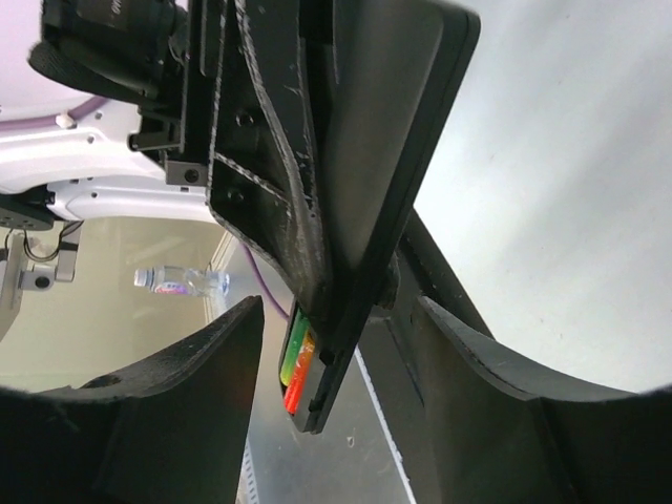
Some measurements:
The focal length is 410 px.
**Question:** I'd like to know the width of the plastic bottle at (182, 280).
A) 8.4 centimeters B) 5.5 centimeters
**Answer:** B

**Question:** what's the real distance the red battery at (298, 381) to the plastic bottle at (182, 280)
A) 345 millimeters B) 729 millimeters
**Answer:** B

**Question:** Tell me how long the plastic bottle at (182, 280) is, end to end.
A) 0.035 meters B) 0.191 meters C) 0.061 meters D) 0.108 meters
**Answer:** B

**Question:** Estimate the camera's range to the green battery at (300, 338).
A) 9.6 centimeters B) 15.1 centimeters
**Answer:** B

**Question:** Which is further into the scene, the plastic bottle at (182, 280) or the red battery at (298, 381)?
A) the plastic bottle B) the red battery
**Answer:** A

